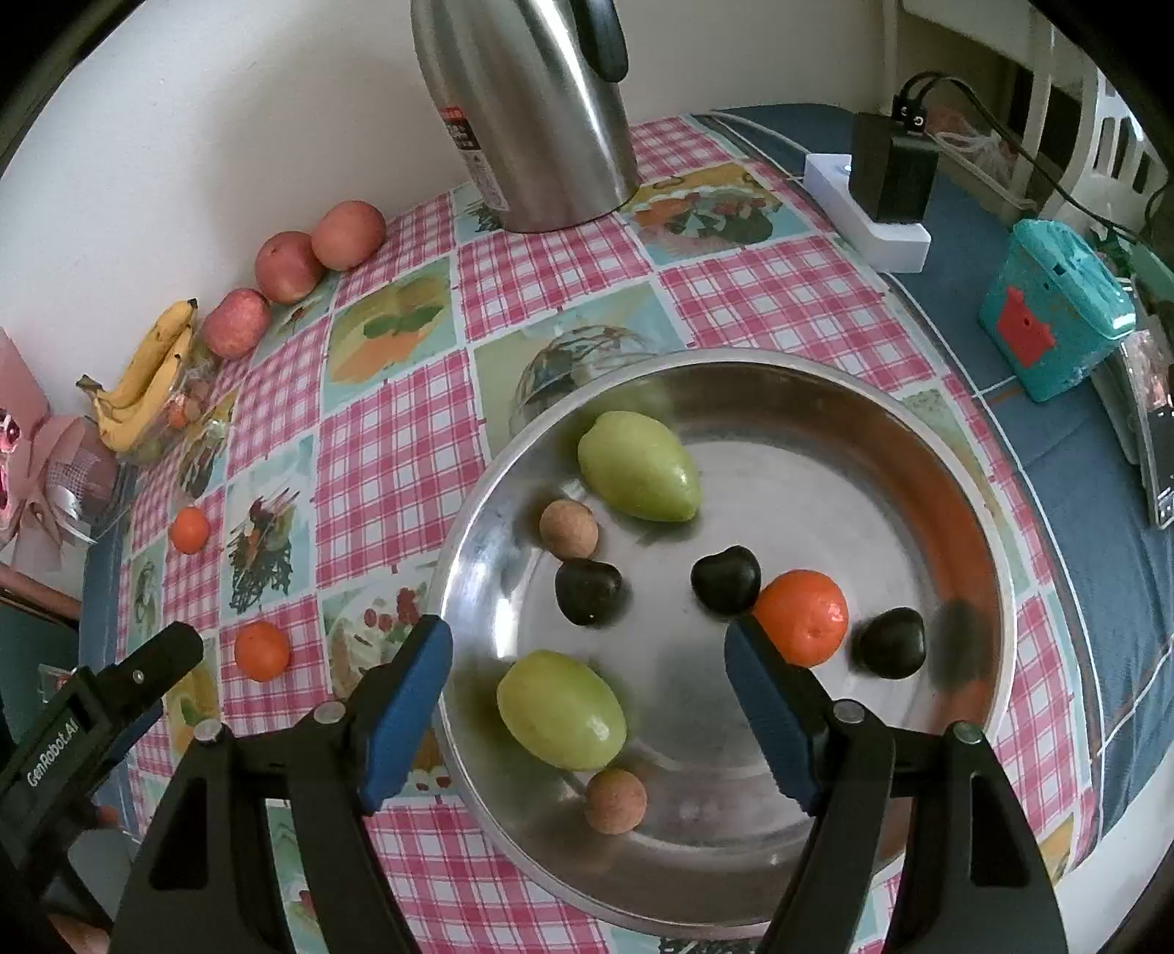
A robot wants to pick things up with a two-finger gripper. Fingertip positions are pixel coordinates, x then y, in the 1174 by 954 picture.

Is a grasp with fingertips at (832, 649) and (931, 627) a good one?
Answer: Yes

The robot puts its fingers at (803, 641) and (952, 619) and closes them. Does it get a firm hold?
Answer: No

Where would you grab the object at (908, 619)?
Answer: [[880, 584], [886, 708]]

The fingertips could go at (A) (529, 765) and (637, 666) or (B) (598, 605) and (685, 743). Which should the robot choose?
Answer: A

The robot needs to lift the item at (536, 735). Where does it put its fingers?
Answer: [[528, 761], [620, 649]]

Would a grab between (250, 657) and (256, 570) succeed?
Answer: No

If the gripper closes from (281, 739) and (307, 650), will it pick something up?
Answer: No

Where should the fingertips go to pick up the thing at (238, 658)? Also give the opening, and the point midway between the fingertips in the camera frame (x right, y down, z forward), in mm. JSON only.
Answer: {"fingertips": [[273, 701], [276, 607]], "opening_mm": 56, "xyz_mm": [-182, 87, 206]}

